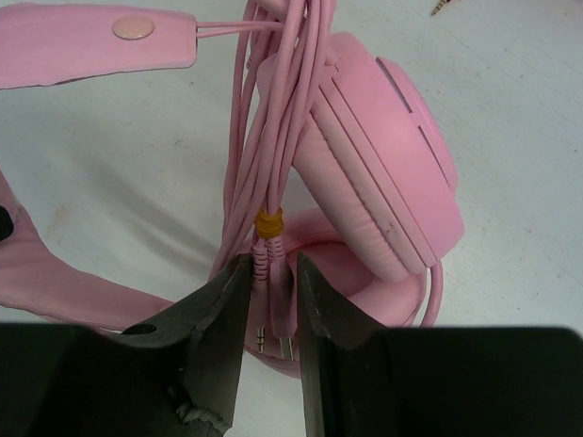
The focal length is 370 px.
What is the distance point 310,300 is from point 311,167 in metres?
0.06

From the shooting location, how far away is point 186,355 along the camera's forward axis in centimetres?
6.1

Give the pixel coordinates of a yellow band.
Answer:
(268,220)

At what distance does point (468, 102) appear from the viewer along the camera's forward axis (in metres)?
0.27

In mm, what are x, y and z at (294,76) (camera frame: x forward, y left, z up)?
(117, -1, 45)

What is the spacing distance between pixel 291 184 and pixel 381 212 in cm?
14.0

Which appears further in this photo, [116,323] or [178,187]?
[178,187]

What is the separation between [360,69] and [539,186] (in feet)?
0.70

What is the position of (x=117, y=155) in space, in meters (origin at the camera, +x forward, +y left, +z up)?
(0.273, 0.130, 0.047)

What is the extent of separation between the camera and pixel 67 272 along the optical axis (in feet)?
0.54

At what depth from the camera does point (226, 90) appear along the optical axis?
273 millimetres

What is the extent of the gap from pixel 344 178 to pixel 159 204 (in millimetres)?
181

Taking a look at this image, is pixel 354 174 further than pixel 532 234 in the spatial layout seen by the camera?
No

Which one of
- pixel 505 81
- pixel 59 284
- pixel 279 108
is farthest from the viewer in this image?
pixel 505 81

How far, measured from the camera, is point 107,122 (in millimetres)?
273

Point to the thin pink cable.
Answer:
(273, 106)

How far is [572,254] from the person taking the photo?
10.66 inches

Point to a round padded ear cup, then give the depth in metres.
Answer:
[382,170], 0.132 metres

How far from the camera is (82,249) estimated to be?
273 mm

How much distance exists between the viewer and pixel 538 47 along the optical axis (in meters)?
0.27
